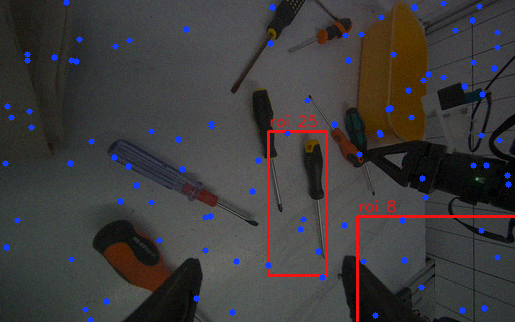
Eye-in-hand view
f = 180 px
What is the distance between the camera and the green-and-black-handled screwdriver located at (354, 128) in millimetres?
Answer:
325mm
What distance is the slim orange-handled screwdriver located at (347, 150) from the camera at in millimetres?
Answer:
321mm
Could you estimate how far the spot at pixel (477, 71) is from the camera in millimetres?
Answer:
516mm
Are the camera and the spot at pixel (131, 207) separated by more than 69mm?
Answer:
Yes
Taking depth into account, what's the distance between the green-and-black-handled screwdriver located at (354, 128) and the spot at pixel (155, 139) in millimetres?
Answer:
309mm
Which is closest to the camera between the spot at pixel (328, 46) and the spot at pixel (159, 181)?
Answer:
The spot at pixel (159, 181)
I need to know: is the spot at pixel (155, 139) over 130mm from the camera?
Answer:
Yes
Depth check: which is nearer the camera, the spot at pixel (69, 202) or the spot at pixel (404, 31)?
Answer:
The spot at pixel (69, 202)
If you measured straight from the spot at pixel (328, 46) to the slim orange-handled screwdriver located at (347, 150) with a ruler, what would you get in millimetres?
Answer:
174mm
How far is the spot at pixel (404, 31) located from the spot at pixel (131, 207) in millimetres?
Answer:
544mm
